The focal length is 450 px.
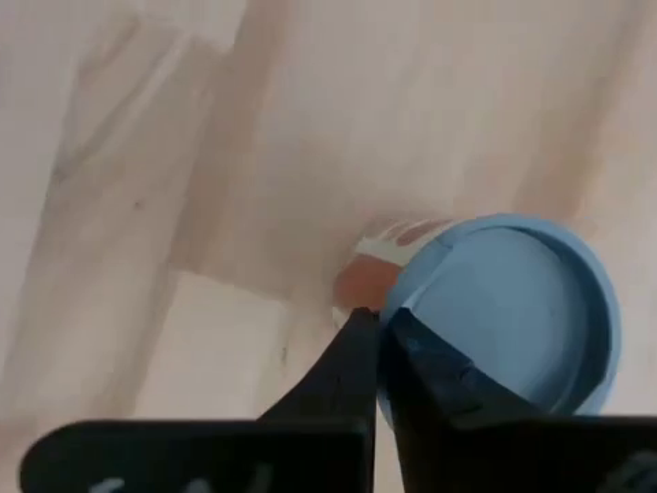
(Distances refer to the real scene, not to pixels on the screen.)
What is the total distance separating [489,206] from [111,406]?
0.522 feet

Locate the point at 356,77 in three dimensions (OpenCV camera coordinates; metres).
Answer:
(0.010, -0.059, 0.154)

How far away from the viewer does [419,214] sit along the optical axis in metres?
0.163

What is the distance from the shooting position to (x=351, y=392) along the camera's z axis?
64 millimetres

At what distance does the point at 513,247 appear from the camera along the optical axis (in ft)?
0.378

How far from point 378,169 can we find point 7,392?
0.512ft

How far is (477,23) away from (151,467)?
16.7cm

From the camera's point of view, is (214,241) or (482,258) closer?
(482,258)

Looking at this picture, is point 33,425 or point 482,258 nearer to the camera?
point 482,258

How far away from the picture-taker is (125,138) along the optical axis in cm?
15.1

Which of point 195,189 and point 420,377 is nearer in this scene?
point 420,377

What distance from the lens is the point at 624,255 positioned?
172 millimetres

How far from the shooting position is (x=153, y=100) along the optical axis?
150 mm

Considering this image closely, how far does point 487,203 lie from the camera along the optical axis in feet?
0.540

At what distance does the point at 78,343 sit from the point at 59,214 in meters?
0.046

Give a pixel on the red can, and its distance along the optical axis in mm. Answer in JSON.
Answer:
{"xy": [508, 308], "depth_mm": 117}

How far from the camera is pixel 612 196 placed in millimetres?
168

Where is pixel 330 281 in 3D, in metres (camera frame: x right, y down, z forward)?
(0.001, 0.013, 0.164)
